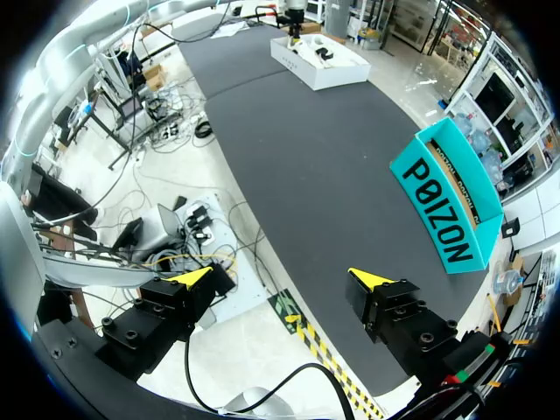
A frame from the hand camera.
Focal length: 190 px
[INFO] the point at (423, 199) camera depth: 39.3 centimeters
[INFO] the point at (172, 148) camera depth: 145.4 centimeters
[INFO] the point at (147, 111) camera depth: 130.3 centimeters
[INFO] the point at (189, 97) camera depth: 165.7 centimeters
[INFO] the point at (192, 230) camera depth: 105.6 centimeters
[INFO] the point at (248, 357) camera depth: 94.0 centimeters
